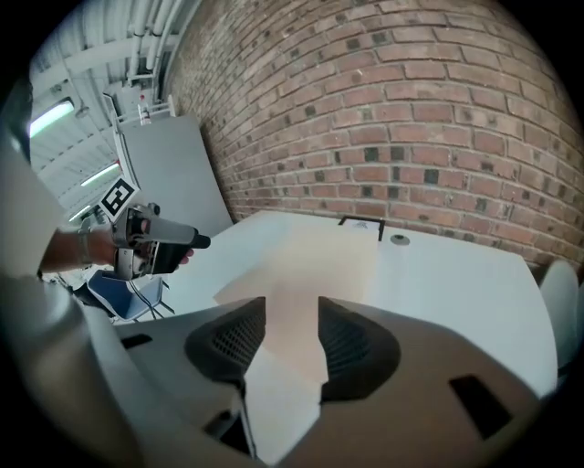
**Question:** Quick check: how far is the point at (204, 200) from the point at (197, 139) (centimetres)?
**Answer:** 43.7 centimetres

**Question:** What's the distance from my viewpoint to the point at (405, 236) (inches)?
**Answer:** 13.8 inches

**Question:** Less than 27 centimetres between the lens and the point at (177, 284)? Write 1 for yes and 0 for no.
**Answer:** 0

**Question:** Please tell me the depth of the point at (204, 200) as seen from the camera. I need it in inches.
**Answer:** 34.7 inches

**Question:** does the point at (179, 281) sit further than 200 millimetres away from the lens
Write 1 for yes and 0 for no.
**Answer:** 1

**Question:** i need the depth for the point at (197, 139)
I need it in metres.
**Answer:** 0.733 metres

